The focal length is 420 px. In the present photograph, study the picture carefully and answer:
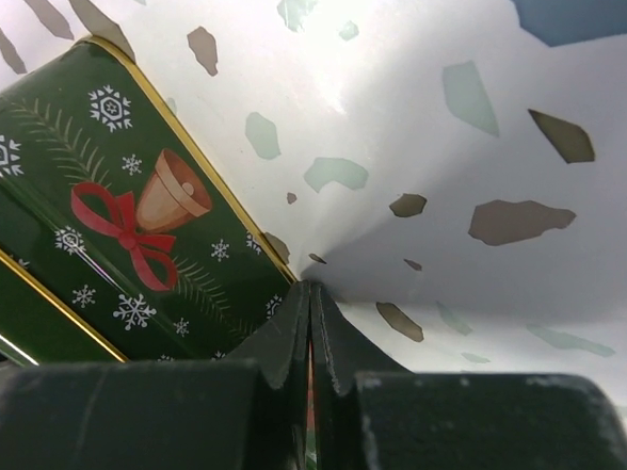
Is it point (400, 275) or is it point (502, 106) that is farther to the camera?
point (400, 275)

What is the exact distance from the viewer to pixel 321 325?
10.1cm

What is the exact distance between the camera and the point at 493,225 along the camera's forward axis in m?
0.088

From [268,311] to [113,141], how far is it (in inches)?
2.78

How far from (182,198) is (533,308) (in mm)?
96

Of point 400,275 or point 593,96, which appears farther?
point 400,275

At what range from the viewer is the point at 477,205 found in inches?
3.39

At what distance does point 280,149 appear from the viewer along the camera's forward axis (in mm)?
106

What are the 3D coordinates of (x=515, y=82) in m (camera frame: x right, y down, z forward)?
(0.032, -0.024, 0.065)

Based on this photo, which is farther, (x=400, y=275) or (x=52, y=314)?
(x=400, y=275)

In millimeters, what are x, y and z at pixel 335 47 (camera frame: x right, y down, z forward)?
(4, -34, 77)

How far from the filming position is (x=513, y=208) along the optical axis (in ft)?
0.269

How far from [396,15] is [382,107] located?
0.057 feet

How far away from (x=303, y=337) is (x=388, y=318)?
0.050 meters

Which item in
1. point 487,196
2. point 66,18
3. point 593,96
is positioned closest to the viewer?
point 593,96

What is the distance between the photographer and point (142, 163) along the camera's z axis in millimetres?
113

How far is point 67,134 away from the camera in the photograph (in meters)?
0.101

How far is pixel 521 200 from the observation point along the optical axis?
0.080 m

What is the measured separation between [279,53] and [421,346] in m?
0.103

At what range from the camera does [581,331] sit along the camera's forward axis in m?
0.096

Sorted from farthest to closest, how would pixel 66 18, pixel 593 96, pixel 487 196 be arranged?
pixel 66 18, pixel 487 196, pixel 593 96

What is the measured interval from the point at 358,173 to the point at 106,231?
64mm

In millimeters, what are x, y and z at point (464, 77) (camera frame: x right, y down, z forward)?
(25, -26, 69)
